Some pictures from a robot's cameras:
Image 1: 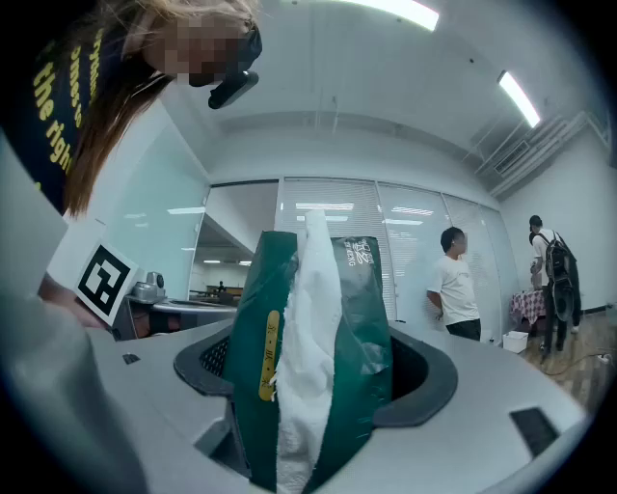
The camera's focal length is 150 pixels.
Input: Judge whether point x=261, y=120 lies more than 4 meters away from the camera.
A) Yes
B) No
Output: B)
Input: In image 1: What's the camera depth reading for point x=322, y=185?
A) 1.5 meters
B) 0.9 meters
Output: A)
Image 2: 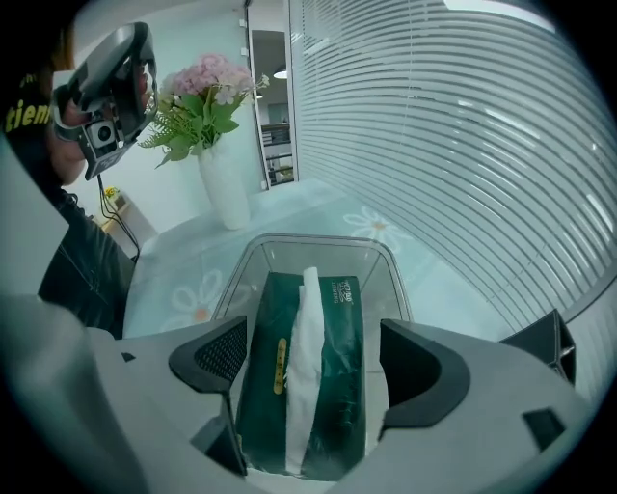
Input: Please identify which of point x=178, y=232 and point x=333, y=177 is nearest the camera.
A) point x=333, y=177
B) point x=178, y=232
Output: B)
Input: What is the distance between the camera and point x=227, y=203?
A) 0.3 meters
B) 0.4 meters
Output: A)
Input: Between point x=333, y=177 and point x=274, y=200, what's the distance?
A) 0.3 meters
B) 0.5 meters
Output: A)
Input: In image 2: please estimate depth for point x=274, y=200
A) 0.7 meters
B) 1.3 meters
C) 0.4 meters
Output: C)
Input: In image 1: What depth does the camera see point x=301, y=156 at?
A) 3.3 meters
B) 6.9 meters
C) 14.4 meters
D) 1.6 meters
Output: D)
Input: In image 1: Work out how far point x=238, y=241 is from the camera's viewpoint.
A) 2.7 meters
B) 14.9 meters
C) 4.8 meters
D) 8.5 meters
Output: A)
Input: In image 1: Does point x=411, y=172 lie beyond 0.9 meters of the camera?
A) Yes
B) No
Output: A)
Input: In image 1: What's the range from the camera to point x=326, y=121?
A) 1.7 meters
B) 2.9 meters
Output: A)
